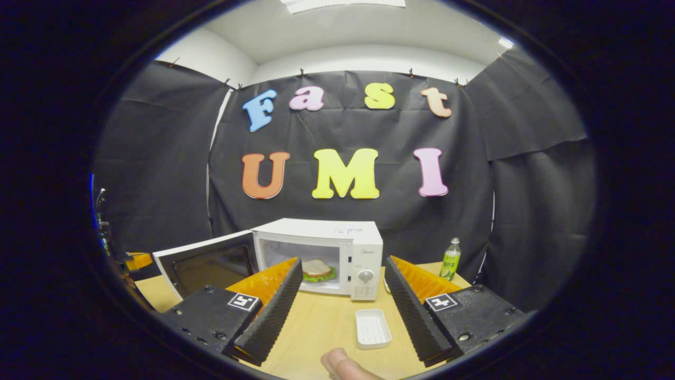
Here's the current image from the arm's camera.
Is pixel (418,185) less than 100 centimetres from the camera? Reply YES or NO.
YES.
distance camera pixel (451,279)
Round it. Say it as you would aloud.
Forty-six centimetres.
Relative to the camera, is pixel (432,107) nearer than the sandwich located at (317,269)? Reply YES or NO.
NO.
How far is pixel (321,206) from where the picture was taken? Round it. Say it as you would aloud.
Eighty-seven centimetres.
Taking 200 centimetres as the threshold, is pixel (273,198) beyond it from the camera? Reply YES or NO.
NO.
